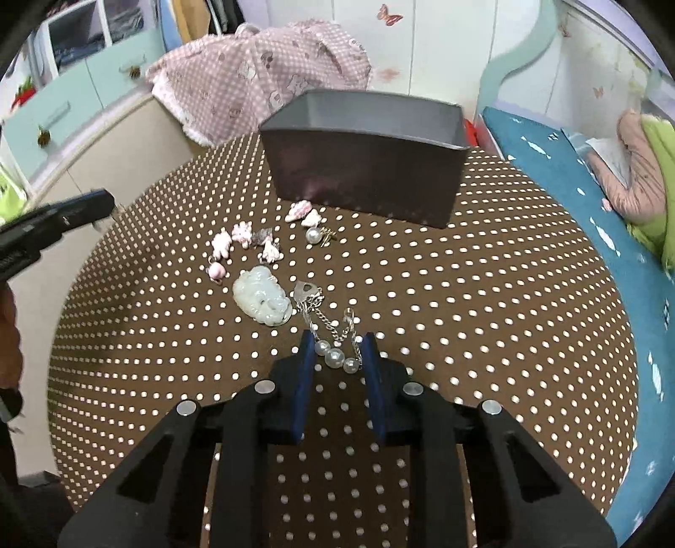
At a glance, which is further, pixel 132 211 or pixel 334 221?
pixel 132 211

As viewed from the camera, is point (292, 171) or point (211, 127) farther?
point (211, 127)

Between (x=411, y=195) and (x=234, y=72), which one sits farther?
(x=234, y=72)

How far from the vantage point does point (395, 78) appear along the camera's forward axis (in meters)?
1.05

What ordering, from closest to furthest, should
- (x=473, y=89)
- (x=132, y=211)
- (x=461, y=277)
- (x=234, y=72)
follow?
(x=461, y=277)
(x=132, y=211)
(x=234, y=72)
(x=473, y=89)

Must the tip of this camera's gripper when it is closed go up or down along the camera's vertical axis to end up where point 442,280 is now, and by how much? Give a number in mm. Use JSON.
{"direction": "up", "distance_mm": 33}

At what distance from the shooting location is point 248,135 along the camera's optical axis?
295mm

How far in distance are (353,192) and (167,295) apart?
0.16 meters

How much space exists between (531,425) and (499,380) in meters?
0.04

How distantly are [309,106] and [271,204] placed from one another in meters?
0.10

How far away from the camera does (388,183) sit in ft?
0.54

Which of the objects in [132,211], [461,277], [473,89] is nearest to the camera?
[461,277]

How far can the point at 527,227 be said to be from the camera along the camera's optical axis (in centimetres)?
17.6

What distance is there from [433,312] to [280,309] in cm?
8.9

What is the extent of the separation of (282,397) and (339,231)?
0.13 meters

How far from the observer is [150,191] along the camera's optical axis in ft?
0.82

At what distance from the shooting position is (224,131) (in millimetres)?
722

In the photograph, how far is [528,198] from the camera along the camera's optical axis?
19.9 cm

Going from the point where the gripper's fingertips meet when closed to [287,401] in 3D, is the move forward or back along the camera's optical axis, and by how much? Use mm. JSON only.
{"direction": "back", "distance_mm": 59}

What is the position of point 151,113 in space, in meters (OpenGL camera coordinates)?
(-0.664, 0.575, -0.611)

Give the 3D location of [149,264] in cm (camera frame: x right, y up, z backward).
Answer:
(-16.3, 0.8, -18.3)

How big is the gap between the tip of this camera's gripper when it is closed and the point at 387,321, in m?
0.03

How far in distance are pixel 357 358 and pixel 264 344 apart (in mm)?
53

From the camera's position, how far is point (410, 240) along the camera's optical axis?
176 millimetres

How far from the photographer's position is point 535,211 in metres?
0.19

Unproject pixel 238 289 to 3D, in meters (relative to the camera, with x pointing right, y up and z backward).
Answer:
(-0.062, -0.009, -0.155)

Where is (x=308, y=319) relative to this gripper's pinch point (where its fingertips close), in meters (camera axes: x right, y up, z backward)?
(-0.018, 0.011, -0.019)
